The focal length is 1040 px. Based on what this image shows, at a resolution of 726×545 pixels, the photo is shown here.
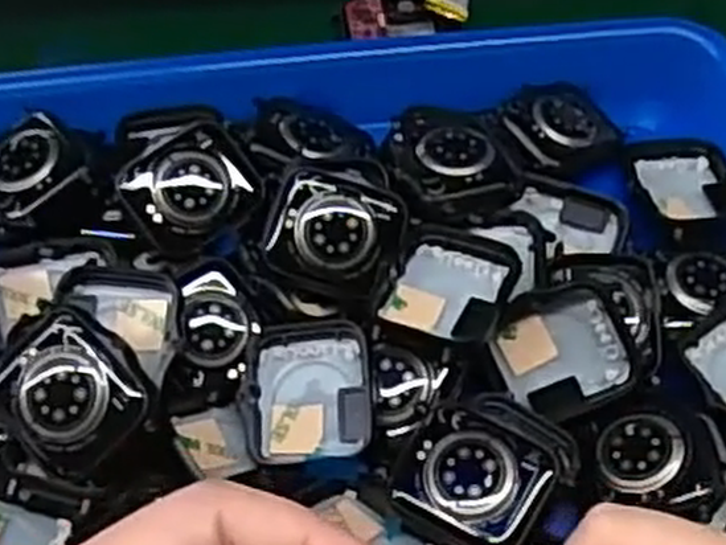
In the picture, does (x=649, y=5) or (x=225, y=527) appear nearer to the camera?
(x=225, y=527)

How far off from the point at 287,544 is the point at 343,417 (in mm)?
90

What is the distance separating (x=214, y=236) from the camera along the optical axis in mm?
322

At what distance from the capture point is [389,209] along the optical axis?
0.317 metres

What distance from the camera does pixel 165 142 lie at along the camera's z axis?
32.8cm

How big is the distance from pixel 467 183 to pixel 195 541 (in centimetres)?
15.5

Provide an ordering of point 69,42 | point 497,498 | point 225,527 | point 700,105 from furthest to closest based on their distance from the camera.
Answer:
point 69,42
point 700,105
point 497,498
point 225,527

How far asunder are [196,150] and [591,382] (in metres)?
0.142

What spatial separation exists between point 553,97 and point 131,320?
166 mm

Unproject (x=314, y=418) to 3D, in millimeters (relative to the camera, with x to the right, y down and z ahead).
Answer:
(-14, 42, 300)

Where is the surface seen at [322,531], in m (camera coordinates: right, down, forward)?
(-0.008, 0.052, 0.210)

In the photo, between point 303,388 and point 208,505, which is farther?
point 303,388

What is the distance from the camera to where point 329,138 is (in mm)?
348

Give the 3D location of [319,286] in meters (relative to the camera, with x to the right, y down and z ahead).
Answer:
(-0.013, 0.004, 0.321)

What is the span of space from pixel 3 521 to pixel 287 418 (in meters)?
0.082

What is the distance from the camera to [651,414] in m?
0.293

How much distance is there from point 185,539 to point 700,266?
7.80 inches

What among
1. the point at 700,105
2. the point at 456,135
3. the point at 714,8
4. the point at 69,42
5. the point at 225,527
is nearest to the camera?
the point at 225,527

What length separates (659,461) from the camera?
0.915ft

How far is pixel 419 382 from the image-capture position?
11.76 inches

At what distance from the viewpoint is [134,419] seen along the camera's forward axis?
10.71 inches

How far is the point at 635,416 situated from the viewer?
0.294 meters

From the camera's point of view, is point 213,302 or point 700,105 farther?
point 700,105
